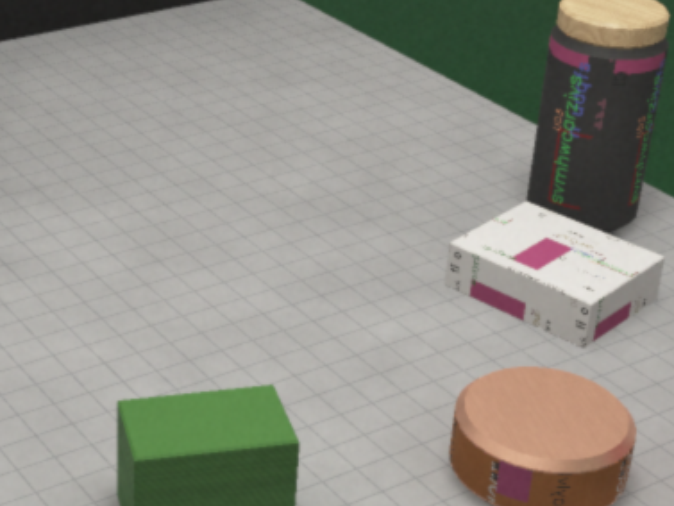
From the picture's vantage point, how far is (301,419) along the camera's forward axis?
78.0 cm

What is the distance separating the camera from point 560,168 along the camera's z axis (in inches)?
37.70

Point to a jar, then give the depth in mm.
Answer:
(599, 106), 930 mm

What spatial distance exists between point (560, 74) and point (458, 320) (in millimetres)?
170

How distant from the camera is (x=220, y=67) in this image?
1.182m

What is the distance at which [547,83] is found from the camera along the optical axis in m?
0.951

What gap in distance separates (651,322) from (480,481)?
20.9 cm

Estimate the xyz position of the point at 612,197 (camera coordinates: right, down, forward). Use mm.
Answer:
(168, -34, 960)

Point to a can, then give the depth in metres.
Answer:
(542,442), 0.717 metres

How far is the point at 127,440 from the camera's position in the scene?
0.662 metres

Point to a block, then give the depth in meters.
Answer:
(206,471), 0.662 meters

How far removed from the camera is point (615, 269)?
34.62 inches

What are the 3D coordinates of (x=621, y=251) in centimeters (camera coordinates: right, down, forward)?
(16.2, -0.1, 89.8)

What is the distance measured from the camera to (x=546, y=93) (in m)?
0.955

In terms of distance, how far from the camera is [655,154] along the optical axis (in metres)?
2.871
